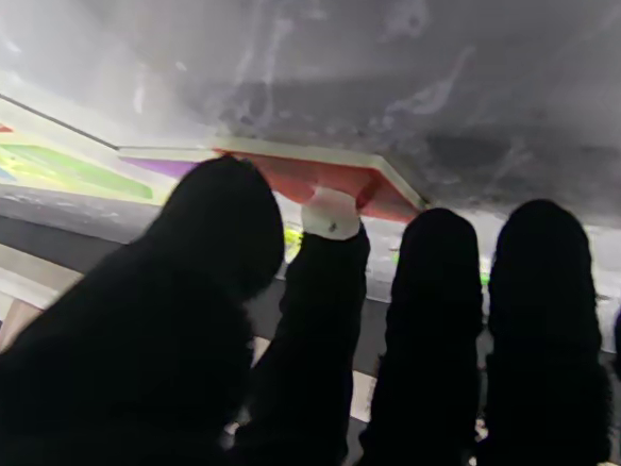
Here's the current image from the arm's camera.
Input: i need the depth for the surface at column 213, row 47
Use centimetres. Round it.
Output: 8 centimeters
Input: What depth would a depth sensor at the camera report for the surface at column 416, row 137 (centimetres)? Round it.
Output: 10 centimeters
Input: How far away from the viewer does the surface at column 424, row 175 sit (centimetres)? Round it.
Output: 11 centimeters
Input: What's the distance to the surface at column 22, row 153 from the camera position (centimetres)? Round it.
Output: 20 centimeters
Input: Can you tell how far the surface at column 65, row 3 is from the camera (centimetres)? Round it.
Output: 9 centimeters
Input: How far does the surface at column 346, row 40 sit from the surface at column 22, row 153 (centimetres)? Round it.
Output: 17 centimeters
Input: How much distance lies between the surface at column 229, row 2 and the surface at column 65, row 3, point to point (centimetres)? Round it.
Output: 3 centimeters
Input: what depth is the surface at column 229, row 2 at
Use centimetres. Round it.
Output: 7 centimeters
